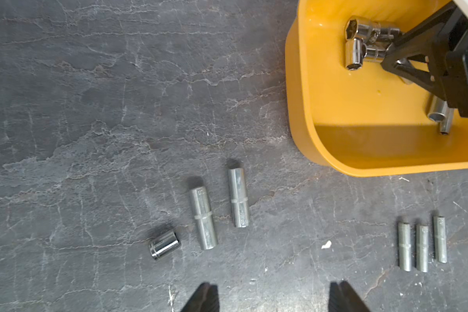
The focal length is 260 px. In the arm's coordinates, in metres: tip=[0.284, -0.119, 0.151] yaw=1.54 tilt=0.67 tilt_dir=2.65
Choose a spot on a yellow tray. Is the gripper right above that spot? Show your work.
Yellow tray: pixel (363, 128)
Spot straight below the gripper: (218, 224)
Gap right in the picture ≈ 0.150 m
Gap up in the picture ≈ 0.087 m
Picture right, in the arm's axes = (cos(yaw), sin(yaw)) = (cos(1.54), sin(1.54)) = (0.031, 1.000)
Picture up, in the arm's axes = (-sin(yaw), cos(yaw)) = (-1.000, 0.031)
Move = gap right × picture right + gap up × picture up = 0.150 × (0.031, 1.000) + 0.087 × (-1.000, 0.031) = (-0.082, 0.153) m
New position = tip + move = (0.284, -0.119) + (-0.082, 0.153) = (0.202, 0.034) m
Distance to move = √((-0.082)² + 0.153²) = 0.174 m
Lined up (within 0.02 m)? 0.174 ≥ 0.02, so no
